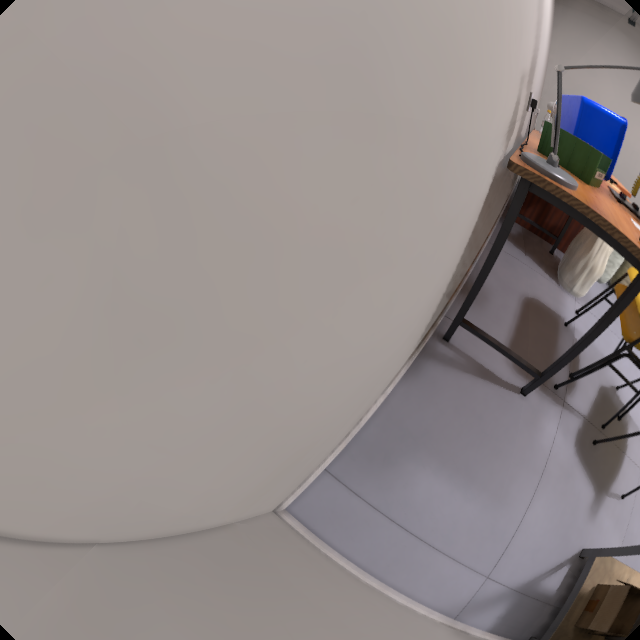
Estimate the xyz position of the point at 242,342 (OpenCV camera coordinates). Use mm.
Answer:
(-34, 10, 112)

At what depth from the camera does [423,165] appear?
153 millimetres

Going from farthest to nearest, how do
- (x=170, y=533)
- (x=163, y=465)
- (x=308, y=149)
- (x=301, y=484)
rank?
(x=301, y=484), (x=170, y=533), (x=163, y=465), (x=308, y=149)

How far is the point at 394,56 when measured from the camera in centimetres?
7.2

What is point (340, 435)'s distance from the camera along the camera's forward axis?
610mm

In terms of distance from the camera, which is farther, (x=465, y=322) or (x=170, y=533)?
(x=465, y=322)

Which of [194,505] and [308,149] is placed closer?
[308,149]

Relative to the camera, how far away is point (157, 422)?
0.302 ft

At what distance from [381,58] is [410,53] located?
0.028m

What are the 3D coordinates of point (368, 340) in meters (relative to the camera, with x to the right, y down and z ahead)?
(0.052, 0.022, 0.281)

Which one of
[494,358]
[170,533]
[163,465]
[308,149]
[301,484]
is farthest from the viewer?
[494,358]

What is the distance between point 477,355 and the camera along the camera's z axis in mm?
963

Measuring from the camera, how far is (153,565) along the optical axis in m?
0.111

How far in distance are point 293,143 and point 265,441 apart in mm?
214

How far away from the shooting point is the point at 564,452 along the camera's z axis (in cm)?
66.0

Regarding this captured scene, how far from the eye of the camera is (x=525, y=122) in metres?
0.658

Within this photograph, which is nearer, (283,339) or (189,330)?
(189,330)

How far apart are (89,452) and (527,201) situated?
228.9 cm

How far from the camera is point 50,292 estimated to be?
0.128 ft

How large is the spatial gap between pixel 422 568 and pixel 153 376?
93.7 cm

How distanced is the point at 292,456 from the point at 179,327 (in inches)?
12.20

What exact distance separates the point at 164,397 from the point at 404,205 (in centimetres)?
17.8

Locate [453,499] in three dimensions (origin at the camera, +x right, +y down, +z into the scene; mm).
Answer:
(431, 580, 648)
